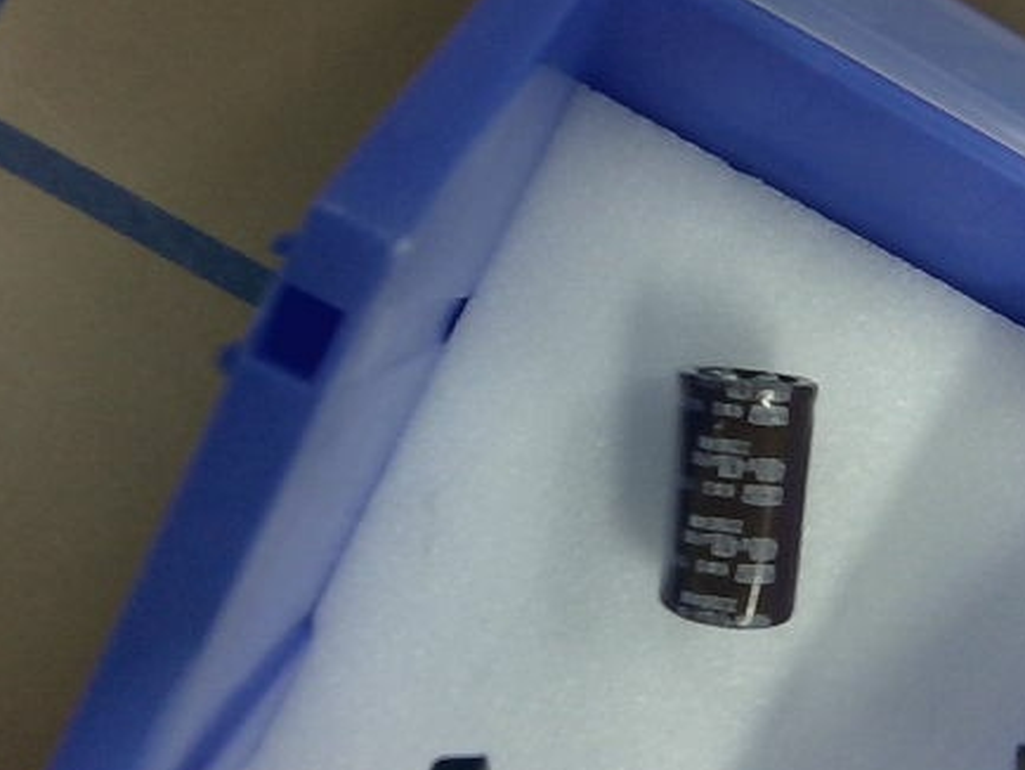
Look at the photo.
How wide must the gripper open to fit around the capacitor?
0.028 meters.
